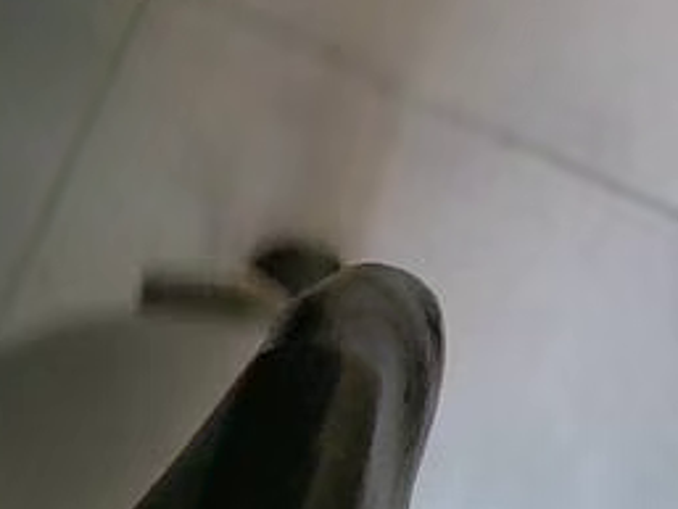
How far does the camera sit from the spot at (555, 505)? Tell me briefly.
Approximately 65.4 centimeters.
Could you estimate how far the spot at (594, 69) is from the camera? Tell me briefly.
Roughly 62.9 centimeters from the viewpoint.
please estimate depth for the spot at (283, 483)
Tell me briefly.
Roughly 6.5 centimeters from the viewpoint.
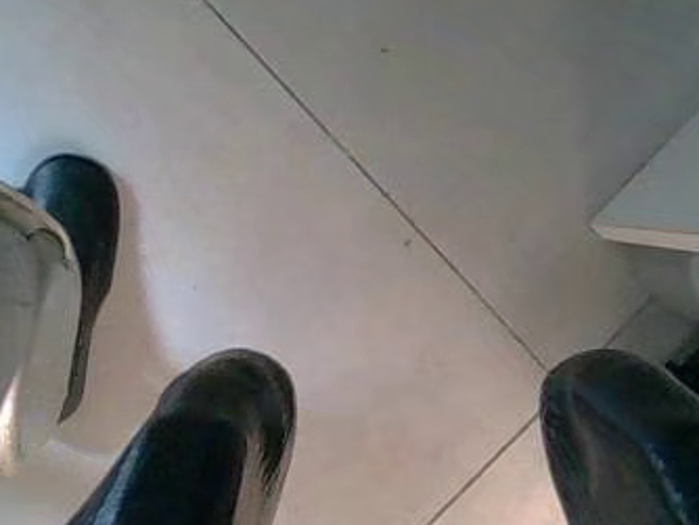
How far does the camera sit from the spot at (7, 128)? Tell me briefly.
Approximately 57.7 centimeters.
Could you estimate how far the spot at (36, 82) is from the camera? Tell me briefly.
Roughly 57.7 centimeters from the viewpoint.
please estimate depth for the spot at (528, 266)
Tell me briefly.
Roughly 67.1 centimeters from the viewpoint.
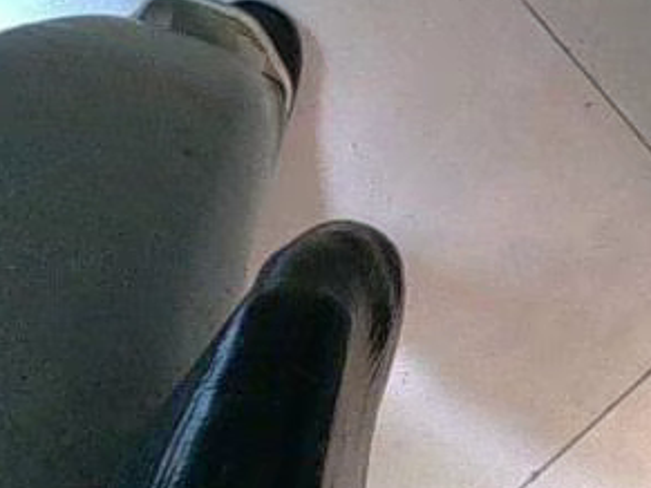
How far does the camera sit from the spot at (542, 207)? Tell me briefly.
Approximately 62.3 centimeters.
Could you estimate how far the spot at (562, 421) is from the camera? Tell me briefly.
Roughly 65.9 centimeters from the viewpoint.
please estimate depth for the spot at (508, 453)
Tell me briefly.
Roughly 66.4 centimeters from the viewpoint.
